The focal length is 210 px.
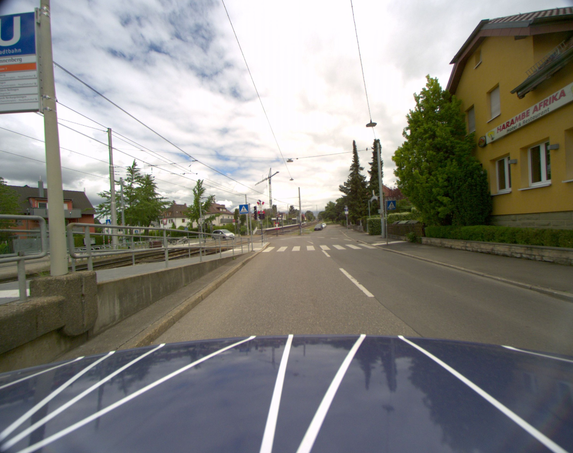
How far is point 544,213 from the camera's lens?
7.25 m

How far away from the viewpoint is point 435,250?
432 inches

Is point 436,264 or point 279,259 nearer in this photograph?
point 436,264

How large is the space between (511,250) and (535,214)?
1.68 metres

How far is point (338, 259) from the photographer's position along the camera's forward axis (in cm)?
1024

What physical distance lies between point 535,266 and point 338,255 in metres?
7.07

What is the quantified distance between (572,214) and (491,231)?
2.31m

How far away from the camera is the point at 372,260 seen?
9.50 meters

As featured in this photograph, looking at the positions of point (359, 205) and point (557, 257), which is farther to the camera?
point (359, 205)

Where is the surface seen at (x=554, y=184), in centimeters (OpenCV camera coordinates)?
(888, -138, 688)

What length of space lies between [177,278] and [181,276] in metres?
0.21

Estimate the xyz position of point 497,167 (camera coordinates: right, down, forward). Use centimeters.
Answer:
(965, -269, 957)

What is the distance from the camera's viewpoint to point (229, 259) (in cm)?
945

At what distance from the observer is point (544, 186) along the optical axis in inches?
294

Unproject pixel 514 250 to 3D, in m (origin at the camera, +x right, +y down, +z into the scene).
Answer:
(7.98, 0.83, 7.30)

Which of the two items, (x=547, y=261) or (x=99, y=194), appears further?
(x=99, y=194)

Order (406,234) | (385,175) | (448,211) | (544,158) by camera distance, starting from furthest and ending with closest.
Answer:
(385,175) → (406,234) → (448,211) → (544,158)

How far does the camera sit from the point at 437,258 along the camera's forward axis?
8.96 m

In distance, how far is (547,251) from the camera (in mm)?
6385

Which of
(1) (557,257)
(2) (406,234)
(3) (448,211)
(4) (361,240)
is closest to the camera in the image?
(1) (557,257)

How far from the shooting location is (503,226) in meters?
9.14

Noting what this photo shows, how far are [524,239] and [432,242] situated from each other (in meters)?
4.57

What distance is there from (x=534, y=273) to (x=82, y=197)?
53.3 m
